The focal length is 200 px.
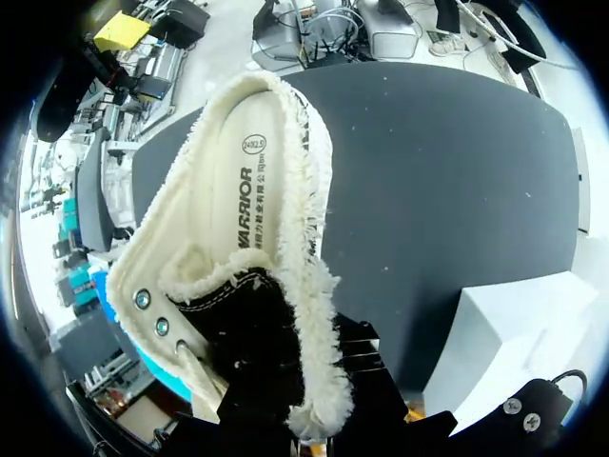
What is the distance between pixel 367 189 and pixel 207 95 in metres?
1.478

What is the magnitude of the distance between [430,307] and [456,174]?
0.681ft

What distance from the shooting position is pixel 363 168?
0.256 m

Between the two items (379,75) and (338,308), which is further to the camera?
(338,308)

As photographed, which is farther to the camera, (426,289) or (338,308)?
(338,308)

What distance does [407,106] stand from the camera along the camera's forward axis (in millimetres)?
217

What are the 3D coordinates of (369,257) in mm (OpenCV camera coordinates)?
(86, 34, 281)

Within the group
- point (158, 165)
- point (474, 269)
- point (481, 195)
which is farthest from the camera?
point (158, 165)

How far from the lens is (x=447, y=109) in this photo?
199mm

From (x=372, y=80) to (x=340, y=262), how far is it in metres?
0.280

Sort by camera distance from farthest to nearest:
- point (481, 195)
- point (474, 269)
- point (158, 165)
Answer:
point (158, 165), point (474, 269), point (481, 195)

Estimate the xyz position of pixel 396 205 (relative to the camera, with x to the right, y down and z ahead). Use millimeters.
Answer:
(117, -39, 255)

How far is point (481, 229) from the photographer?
222mm

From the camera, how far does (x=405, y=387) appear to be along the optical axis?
12.32 inches

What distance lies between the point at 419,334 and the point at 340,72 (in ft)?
1.464

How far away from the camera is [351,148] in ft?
0.833

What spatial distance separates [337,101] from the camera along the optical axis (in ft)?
0.795

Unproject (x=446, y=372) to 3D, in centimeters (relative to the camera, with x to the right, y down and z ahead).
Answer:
(24.3, 24.7, 23.0)

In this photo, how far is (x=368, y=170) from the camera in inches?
10.04

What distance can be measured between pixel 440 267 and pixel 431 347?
0.544 feet

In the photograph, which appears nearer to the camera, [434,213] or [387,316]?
[434,213]

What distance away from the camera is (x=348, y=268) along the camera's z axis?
0.962ft

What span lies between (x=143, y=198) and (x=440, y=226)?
0.670 metres
